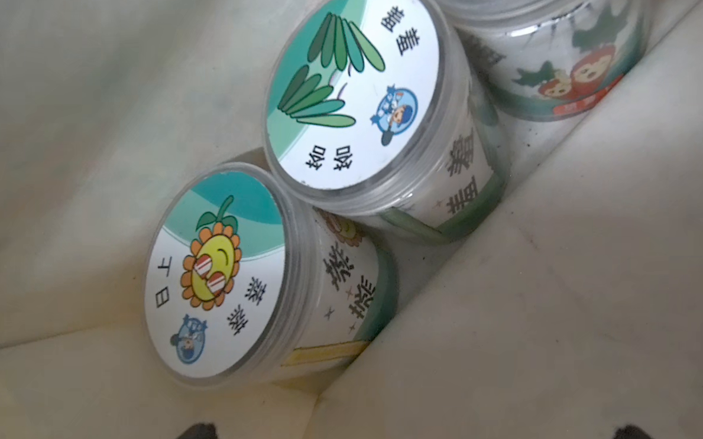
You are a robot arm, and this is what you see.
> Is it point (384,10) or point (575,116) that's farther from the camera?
Point (575,116).
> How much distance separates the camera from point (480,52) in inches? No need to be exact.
6 inches.
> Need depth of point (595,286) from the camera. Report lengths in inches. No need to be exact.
6 inches.
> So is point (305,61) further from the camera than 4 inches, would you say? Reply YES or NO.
YES.
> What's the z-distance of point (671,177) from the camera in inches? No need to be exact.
6 inches.
